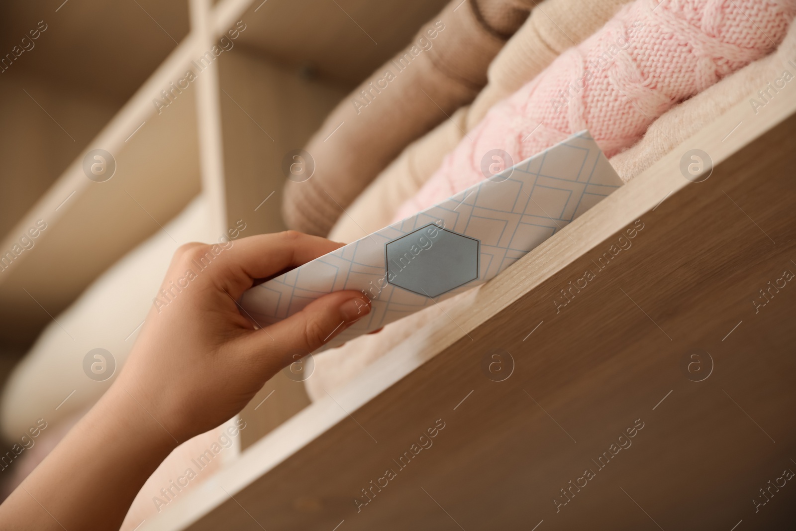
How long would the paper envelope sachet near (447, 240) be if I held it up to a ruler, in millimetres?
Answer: It's about 145 millimetres long.
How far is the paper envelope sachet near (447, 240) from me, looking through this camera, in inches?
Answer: Looks like 9.5 inches.
